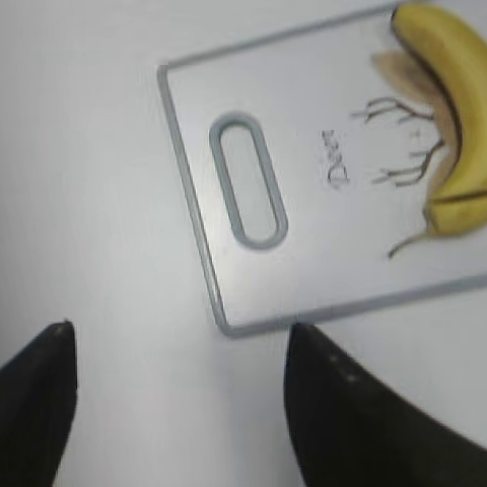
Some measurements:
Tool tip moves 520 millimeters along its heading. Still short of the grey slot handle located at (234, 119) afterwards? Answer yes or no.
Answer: no
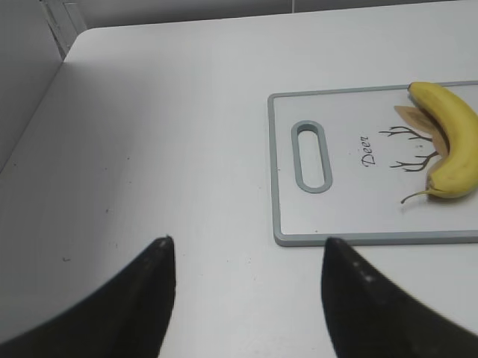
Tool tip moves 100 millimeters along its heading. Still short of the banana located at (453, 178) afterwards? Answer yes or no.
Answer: yes
